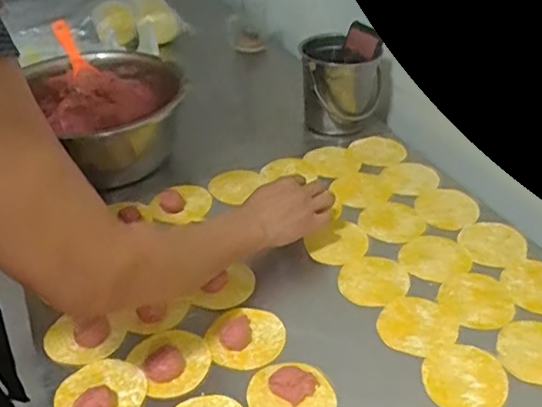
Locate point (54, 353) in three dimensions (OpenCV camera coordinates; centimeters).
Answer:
(-22.4, 15.4, 59.8)

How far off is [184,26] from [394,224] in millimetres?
691

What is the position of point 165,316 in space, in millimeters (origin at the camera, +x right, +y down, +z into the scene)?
(-116, 124, 637)

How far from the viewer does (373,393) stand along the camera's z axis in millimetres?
573

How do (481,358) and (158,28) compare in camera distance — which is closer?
(481,358)

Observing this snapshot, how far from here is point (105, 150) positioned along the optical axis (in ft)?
2.481

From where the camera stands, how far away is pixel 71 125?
32.80 inches

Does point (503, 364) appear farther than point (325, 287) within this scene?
No

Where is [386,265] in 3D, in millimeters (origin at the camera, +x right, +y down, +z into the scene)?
(142, 76, 710)

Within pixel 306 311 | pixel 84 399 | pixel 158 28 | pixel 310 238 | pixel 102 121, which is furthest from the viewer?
pixel 158 28

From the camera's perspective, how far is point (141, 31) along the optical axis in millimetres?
1172

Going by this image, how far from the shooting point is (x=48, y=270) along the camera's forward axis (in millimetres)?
441

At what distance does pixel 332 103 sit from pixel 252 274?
1.172 feet

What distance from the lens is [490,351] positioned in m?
0.609

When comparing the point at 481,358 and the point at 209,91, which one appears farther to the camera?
the point at 209,91

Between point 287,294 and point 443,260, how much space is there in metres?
0.199

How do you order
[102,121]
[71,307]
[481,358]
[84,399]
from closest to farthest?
[71,307], [84,399], [481,358], [102,121]

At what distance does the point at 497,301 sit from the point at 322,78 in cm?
43.2

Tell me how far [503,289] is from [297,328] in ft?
0.810

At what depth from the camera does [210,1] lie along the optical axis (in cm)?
117.3

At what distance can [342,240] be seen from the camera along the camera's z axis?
0.741m

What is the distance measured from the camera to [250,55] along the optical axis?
1216mm

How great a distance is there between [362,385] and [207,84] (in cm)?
81.9
